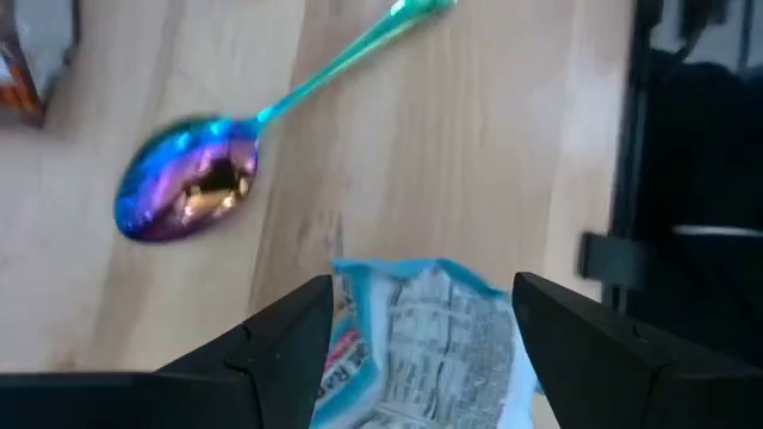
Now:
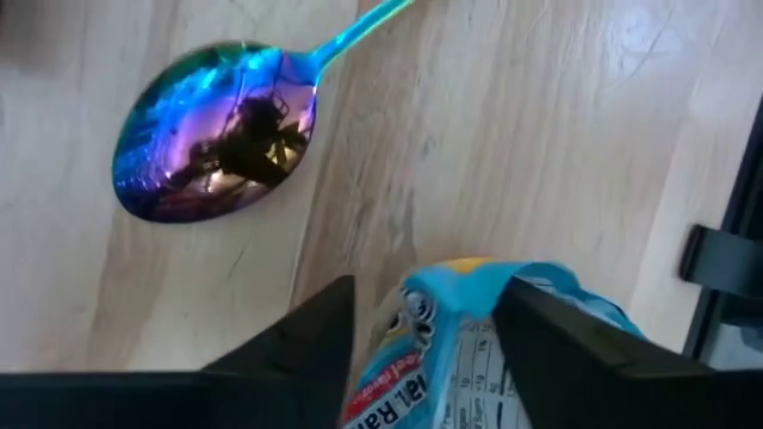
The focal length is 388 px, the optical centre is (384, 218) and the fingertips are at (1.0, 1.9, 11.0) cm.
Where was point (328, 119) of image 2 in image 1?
[271, 166]
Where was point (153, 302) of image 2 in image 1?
[142, 304]
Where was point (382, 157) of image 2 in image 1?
[314, 192]
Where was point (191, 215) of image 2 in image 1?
[172, 236]
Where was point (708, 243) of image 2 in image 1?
[596, 246]
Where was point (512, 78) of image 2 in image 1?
[412, 128]
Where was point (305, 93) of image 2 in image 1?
[250, 146]
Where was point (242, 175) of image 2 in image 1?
[208, 206]
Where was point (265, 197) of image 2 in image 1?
[227, 224]
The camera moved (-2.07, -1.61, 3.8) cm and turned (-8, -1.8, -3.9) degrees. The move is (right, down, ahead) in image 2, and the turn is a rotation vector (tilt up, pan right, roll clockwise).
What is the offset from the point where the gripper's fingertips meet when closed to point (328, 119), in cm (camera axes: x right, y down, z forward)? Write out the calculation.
In image 1: (271, 166)
Lens distortion: small
With the camera's turn undone = (271, 166) rotated by (8, 1.8, 3.9) degrees = (287, 103)
Disparity in x = 287 - 328 = -41 px
Pixels from centre = 287 - 384 = -97 px
Depth = (focal length × move right - pixels from centre × move ahead) / disparity = (388 × (-2.07) - (-97) × 3.8) / (-41) = (-803.16 - (-368.6)) / (-41) = -434.56 / (-41) = 10.6 cm
Right of the camera = (x - centre x) × depth / focal length = (328 - 384) × 10.6 / 388 = -1.5 cm
Down from the camera = (y - centre y) × depth / focal length = (119 - 218) × 10.6 / 388 = -2.7 cm
From the fingertips = (right, down, depth) - fingertips = (-1.5, -2.7, 10.6) - (1.0, 1.9, 11.0) = (-2.5, -4.6, -0.4) cm
Between the fingers? no
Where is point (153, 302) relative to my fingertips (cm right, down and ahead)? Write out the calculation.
In image 1: (142, 304)
Lens distortion: small
With the camera's turn undone = (142, 304) rotated by (8, 1.8, 3.9) degrees = (159, 232)
Disparity in y = 232 - 302 = -70 px
Pixels from centre = 232 - 218 = 14 px
Depth = (focal length × move down - pixels from centre × move ahead) / disparity = (388 × (-1.61) - 14 × 3.8) / (-70) = (-624.68 - 53.2) / (-70) = -677.88 / (-70) = 9.7 cm
Right of the camera = (x - centre x) × depth / focal length = (153 - 384) × 9.7 / 388 = -5.8 cm
Down from the camera = (y - centre y) × depth / focal length = (302 - 218) × 9.7 / 388 = 2.1 cm
From the fingertips = (right, down, depth) - fingertips = (-5.8, 2.1, 9.7) - (1.0, 1.9, 11.0) = (-6.8, 0.2, -1.3) cm
Between the fingers? no
